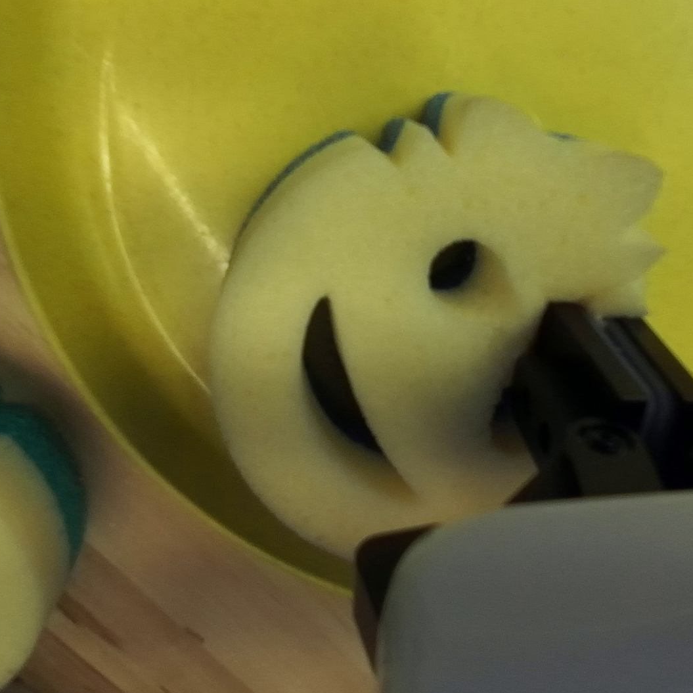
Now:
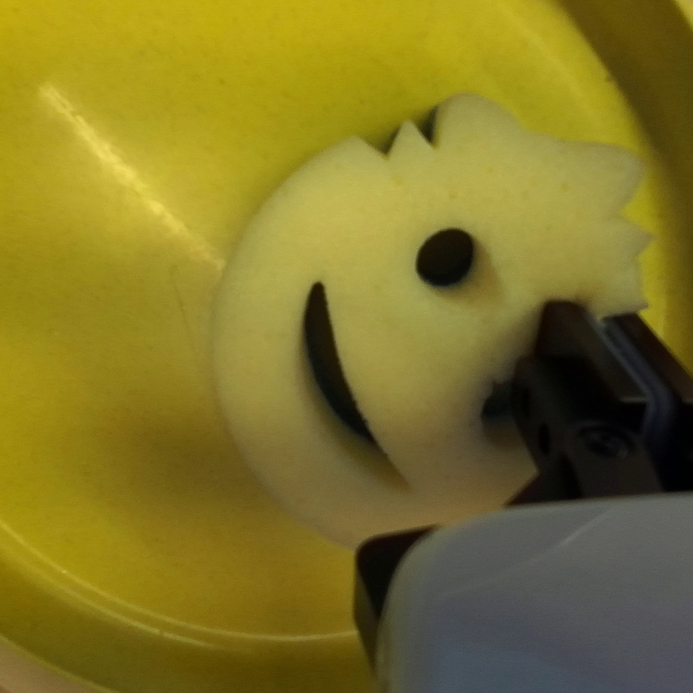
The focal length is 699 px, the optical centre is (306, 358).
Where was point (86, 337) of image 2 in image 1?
[334, 119]
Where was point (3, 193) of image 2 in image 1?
out of view
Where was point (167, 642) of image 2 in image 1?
hidden
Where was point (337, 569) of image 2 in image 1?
hidden
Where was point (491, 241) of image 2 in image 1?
moved
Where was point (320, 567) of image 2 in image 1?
hidden
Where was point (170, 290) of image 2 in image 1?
[451, 62]
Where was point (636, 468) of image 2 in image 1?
on the gripper
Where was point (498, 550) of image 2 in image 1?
on the gripper
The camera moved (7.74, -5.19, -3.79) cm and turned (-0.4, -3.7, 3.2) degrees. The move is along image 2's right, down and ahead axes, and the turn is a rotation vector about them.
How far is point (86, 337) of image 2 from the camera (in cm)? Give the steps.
Same point in image 1: (334, 119)
Lens distortion: small
With the camera's turn undone = (334, 119) rotated by (0.4, 3.7, -3.2) degrees = (366, 110)
Disparity in x = 366 - 86 = 280 px
Pixels from centre = 366 - 306 = 60 px
Depth = (focal length * move right - pixels from centre * move ahead) / disparity = (699 * 7.74 - 60 * (-3.79)) / 280 = (5410.26 - (-227.4)) / 280 = 5637.66 / 280 = 20.1 cm
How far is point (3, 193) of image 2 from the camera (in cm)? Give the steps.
Same point in image 1: out of view, so can't triangulate
Estimated depth ≈ 18.7 cm
